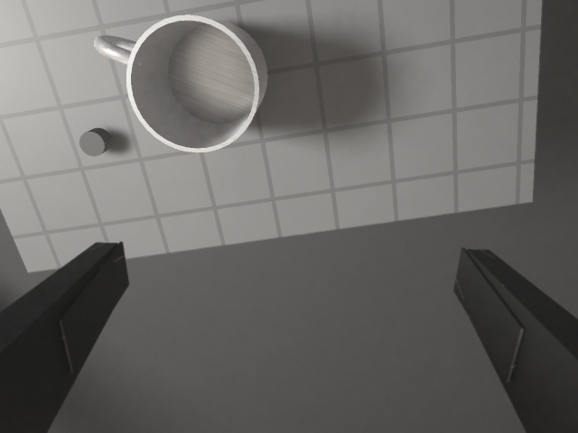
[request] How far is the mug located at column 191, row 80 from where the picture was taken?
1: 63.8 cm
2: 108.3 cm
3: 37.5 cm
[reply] 3
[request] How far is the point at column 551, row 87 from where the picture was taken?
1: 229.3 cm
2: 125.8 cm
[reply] 2
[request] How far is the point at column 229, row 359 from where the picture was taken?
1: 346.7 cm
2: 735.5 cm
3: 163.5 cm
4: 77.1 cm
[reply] 3
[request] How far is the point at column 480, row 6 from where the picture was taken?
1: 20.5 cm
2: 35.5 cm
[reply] 2
